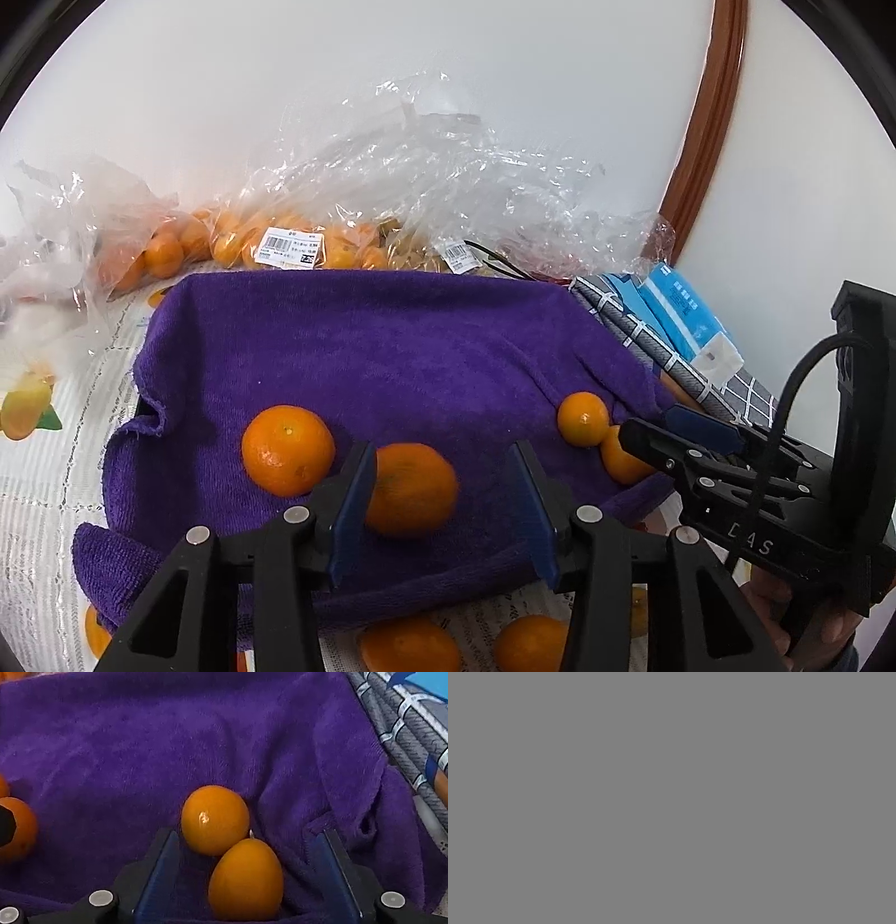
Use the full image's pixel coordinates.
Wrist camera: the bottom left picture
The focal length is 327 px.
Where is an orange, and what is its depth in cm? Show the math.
Position in the image: (246, 880)
Endpoints: (209, 879), (284, 879)
Span in the image = 284 - 209 = 75 px
Real span ≈ 3.1 cm
Distance = focal length * real span / span in the image = 327 * 3.1 / 75 = 13.5 cm
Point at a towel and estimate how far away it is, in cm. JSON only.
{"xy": [136, 737], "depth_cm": 23.6}
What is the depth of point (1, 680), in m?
0.327
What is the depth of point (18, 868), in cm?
15.1
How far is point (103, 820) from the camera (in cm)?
17.9
